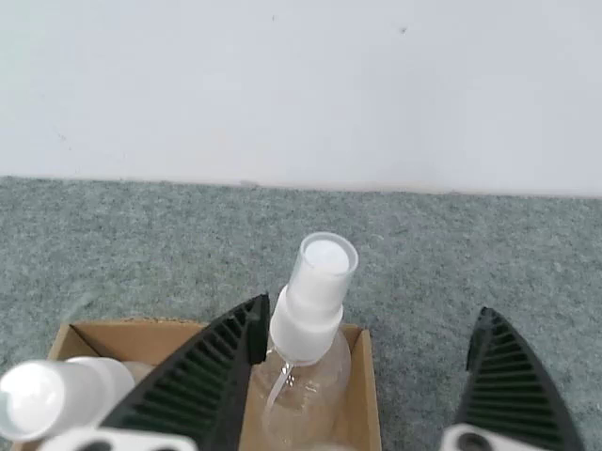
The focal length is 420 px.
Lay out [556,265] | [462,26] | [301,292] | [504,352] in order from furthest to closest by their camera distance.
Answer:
[556,265], [462,26], [301,292], [504,352]

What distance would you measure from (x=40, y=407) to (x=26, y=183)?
12.18 inches

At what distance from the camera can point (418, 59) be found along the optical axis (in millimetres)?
268

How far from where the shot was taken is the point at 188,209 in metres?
0.335

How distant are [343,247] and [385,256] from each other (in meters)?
0.185

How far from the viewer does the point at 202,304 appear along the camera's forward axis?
0.282m

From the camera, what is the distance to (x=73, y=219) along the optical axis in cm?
32.8

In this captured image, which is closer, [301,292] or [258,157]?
[301,292]

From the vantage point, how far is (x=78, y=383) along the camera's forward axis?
0.109 meters

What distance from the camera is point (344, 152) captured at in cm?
32.8

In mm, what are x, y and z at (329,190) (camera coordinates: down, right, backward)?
(-30, 16, -353)

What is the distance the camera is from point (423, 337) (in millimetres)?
269

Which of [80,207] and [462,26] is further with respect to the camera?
[80,207]

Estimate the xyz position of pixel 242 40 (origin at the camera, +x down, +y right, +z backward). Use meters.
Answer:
(-0.115, -0.042, -0.263)

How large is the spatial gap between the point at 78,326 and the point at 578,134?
13.56 inches

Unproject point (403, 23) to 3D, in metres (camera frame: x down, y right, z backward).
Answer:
(-0.119, 0.055, -0.251)

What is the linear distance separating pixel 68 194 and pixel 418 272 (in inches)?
11.04

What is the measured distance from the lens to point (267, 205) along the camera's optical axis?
33.9cm

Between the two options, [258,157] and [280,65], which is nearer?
[280,65]

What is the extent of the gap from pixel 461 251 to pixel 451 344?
7.6 centimetres

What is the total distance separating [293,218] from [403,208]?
89 mm

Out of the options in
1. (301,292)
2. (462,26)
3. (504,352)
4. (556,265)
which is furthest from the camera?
(556,265)

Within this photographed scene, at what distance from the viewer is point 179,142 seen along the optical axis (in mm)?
326
